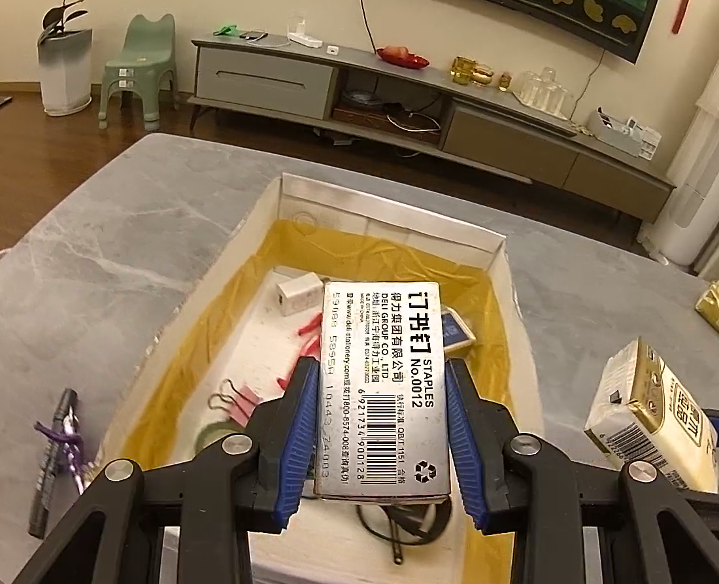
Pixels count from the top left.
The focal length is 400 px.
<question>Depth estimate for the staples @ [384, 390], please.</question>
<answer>110 millimetres</answer>
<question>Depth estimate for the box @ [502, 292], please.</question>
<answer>337 millimetres</answer>
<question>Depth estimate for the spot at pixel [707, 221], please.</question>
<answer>1434 millimetres</answer>
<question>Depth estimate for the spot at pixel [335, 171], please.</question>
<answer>648 millimetres</answer>
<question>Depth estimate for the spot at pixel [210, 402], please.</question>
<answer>308 millimetres</answer>
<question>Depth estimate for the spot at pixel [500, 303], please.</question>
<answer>336 millimetres</answer>
